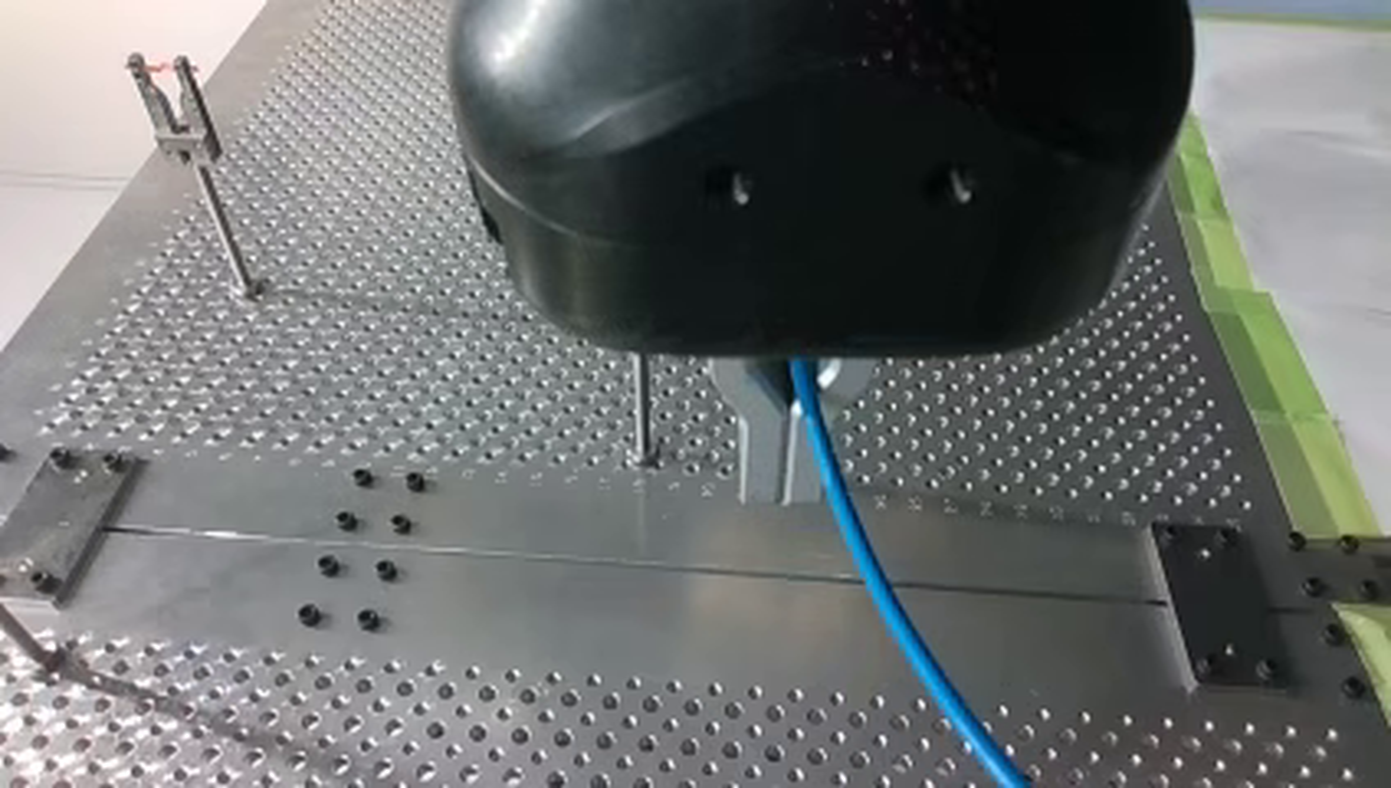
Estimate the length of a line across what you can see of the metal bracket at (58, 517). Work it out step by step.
True size ≈ 9.3 cm
Endpoints: (15, 599), (92, 454)
Apparent size = √((92 - 15)² + (599 - 454)²) = 164 px
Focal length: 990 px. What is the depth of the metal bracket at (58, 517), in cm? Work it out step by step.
Distance from the camera = focal length · true size / apparent size = 990 · 9.3 / 164 = 56.1 cm
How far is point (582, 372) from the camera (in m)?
0.64
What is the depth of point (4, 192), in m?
1.82
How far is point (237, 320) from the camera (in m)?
0.66
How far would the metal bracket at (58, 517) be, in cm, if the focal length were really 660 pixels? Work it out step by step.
Distance from the camera = focal length · true size / apparent size = 660 · 9.3 / 164 = 37.4 cm
